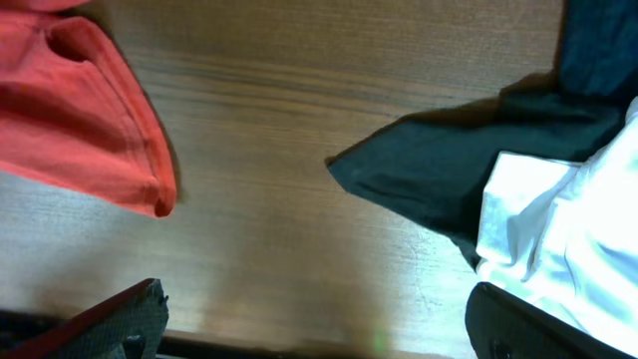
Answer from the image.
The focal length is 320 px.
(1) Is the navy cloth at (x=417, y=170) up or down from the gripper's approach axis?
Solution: down
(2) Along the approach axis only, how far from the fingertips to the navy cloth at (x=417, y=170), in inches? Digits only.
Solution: 6.9
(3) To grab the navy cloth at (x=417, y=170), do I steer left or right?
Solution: right
